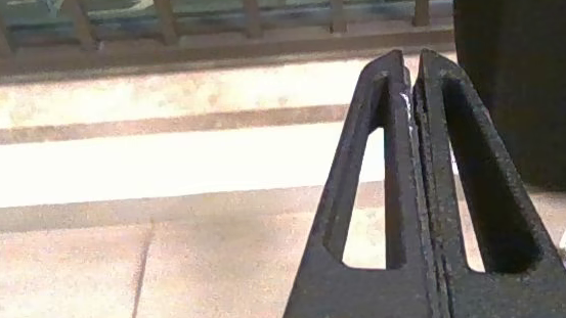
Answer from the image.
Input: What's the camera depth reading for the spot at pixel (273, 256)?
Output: The camera is 111.5cm from the spot at pixel (273, 256).
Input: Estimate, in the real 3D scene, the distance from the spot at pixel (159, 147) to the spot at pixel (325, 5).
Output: It's about 33.8cm.
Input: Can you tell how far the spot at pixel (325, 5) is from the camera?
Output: The camera is 98.9cm from the spot at pixel (325, 5).
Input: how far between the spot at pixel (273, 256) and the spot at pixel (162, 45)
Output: Roughly 37.9cm.
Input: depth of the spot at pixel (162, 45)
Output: The camera is 100.5cm from the spot at pixel (162, 45).
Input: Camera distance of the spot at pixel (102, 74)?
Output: 102.9cm from the camera.
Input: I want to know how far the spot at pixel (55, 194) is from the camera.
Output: Approximately 115.0cm.
